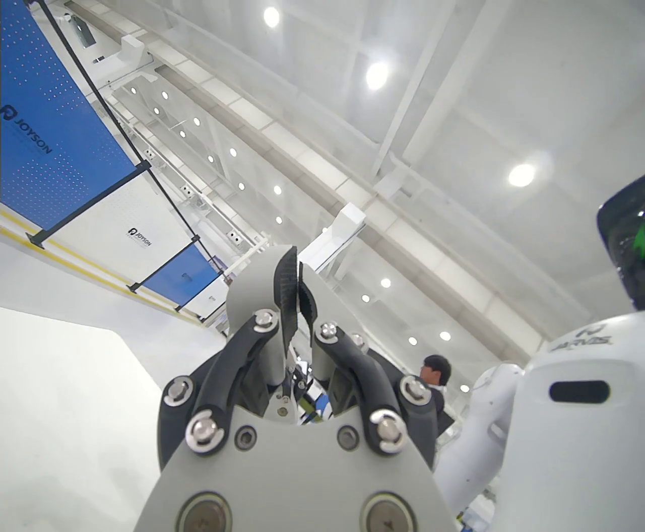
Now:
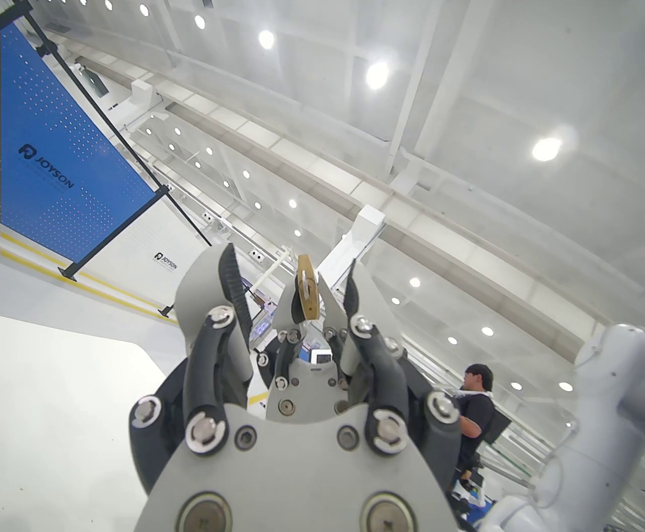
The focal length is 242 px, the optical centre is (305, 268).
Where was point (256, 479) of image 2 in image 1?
on the gripper
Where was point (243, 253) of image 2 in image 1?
[221, 233]
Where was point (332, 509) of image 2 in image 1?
on the gripper
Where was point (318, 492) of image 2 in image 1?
on the gripper
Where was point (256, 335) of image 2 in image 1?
[226, 318]
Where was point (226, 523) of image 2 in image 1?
on the gripper
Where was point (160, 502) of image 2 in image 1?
on the gripper
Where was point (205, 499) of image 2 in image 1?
on the gripper
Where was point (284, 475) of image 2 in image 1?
on the gripper
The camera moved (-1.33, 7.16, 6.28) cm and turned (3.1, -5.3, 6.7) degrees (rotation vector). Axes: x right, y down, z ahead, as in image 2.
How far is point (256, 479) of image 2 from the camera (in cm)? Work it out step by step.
In image 1: it moves with the camera, so can't triangulate
Estimated depth ≈ 5.8 cm
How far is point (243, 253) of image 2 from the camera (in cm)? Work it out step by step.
In image 1: (221, 233)
Lens distortion: small
With the camera's turn undone = (221, 233) rotated by (-3.1, 5.3, -6.7) degrees = (243, 255)
Parallax in y = 255 − 253 = 2 px, too small to triangulate
Estimated depth ≈ 661.0 cm
